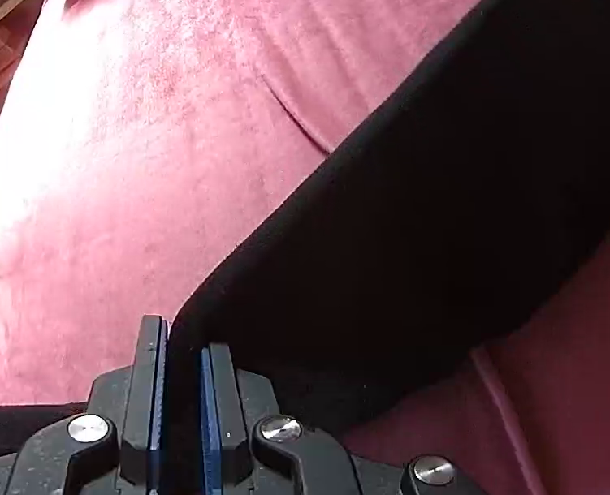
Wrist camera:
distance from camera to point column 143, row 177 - 44.7 cm.
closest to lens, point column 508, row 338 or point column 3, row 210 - Point column 508, row 338.
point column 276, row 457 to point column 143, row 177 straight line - 40.9 cm.
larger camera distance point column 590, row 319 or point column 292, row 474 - Point column 590, row 319.
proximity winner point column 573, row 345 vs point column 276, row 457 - Point column 276, row 457.
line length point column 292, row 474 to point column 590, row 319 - 22.0 cm.
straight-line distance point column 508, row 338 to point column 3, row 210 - 58.8 cm.
